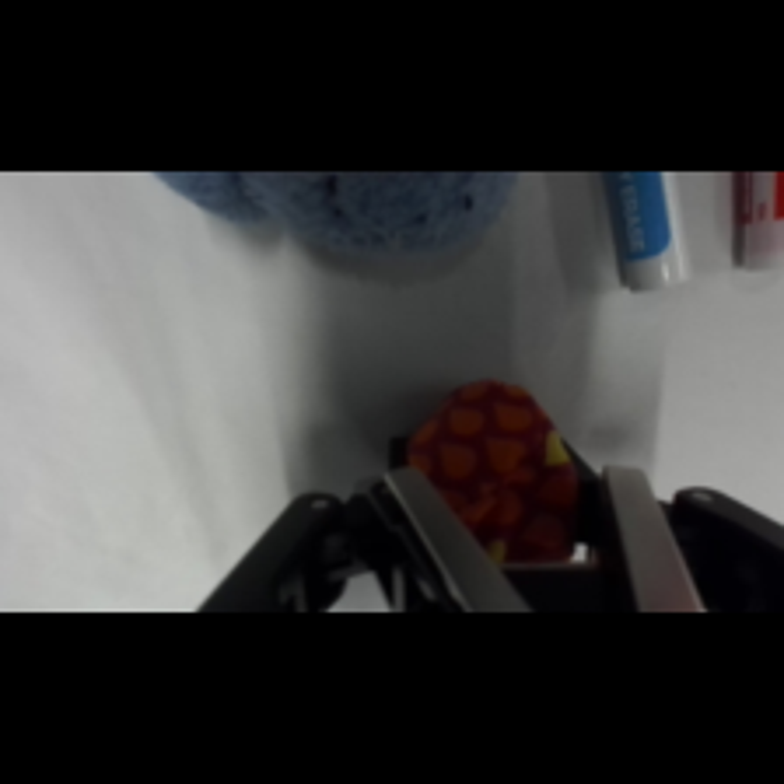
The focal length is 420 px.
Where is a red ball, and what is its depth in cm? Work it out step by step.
Pixel: (495, 463)
Endpoints: (446, 404), (573, 544)
Apparent size = √((573 - 446)² + (544 - 404)²) = 189 px
True size ≈ 5.3 cm
Distance = focal length × true size / apparent size = 420 × 5.3 / 189 = 11.8 cm
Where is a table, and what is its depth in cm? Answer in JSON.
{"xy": [159, 386], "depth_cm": 15.7}
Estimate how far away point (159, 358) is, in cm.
15.4
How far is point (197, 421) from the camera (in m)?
0.16
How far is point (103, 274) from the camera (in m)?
0.15
